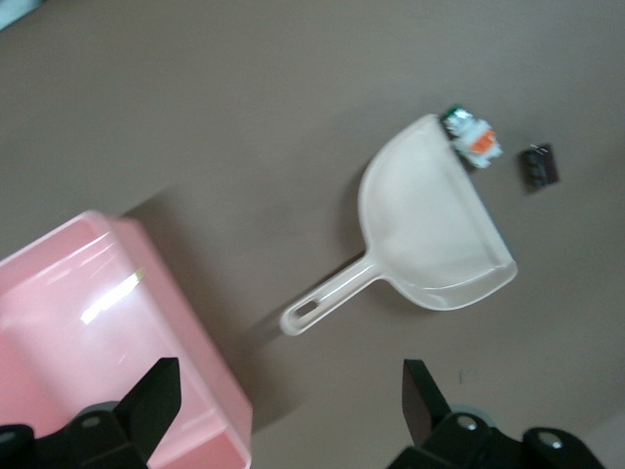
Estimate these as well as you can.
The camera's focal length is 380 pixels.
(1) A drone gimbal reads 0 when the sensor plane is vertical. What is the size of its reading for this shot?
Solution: roughly 85 deg
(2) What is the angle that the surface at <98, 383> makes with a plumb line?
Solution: roughly 90 deg
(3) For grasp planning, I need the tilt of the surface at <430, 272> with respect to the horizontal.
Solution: roughly 1 deg
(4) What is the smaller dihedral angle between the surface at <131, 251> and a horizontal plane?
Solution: roughly 85 deg
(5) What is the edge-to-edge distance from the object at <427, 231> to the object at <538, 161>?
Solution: roughly 7 cm
